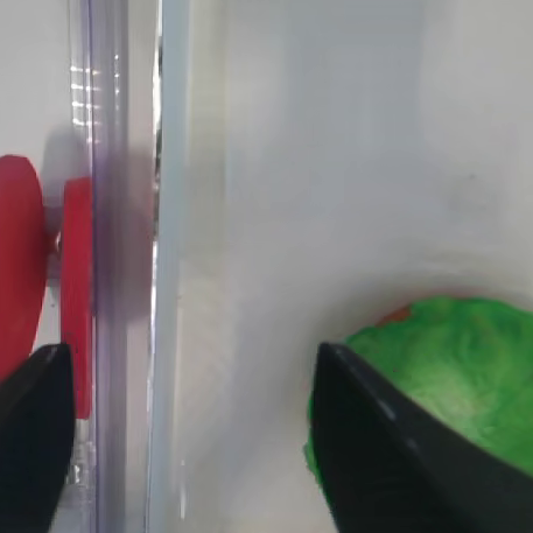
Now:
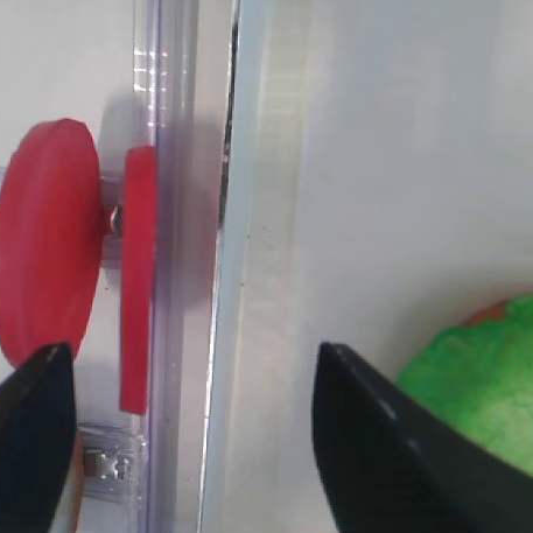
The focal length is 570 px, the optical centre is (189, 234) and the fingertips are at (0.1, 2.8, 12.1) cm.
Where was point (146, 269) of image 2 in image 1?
[85, 287]
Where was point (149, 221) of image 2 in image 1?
[87, 243]
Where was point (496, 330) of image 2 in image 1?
[400, 330]
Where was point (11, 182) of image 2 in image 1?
out of view
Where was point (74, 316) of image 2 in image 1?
[21, 331]
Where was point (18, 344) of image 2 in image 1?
out of view
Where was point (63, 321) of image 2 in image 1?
[11, 336]
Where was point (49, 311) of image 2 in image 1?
out of view
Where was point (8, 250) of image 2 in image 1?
out of view
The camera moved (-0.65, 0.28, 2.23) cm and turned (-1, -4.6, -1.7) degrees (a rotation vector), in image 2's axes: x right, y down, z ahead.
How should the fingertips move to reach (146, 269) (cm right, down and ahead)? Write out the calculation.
Same point in image 1: (85, 287)
Lens distortion: small
Without the rotation = (85, 287) rotated by (1, 4.6, 1.7) degrees = (130, 274)
Disparity in x = 130 − 146 = -16 px
Pixels from centre = 130 − 189 = -59 px
Depth = (focal length × move right − pixels from centre × move ahead) / disparity = (570 × (-0.65) − (-59) × 2.23) / (-16) = (-370.5 − (-131.57)) / (-16) = -238.93 / (-16) = 14.9 cm
Right of the camera = (x − centre x) × depth / focal length = (146 − 189) × 14.9 / 570 = -1.1 cm
Down from the camera = (y − centre y) × depth / focal length = (269 − 234) × 14.9 / 570 = 0.9 cm
From the fingertips = (right, down, depth) − fingertips = (-1.1, 0.9, 14.9) − (0.1, 2.8, 12.1) = (-1.2, -1.9, 2.8) cm
Between the fingers? no
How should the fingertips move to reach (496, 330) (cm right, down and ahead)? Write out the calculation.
Same point in image 1: (400, 330)
Lens distortion: small
Without the rotation = (400, 330) rotated by (1, 4.6, 1.7) degrees = (450, 330)
Disparity in x = 450 − 496 = -46 px
Pixels from centre = 450 − 189 = 261 px
Depth = (focal length × move right − pixels from centre × move ahead) / disparity = (570 × (-0.65) − 261 × 2.23) / (-46) = (-370.5 − 582.03) / (-46) = -952.53 / (-46) = 20.7 cm
Right of the camera = (x − centre x) × depth / focal length = (496 − 189) × 20.7 / 570 = 11.1 cm
Down from the camera = (y − centre y) × depth / focal length = (330 − 234) × 20.7 / 570 = 3.5 cm
From the fingertips = (right, down, depth) − fingertips = (11.1, 3.5, 20.7) − (0.1, 2.8, 12.1) = (11.0, 0.7, 8.6) cm
Between the fingers? no
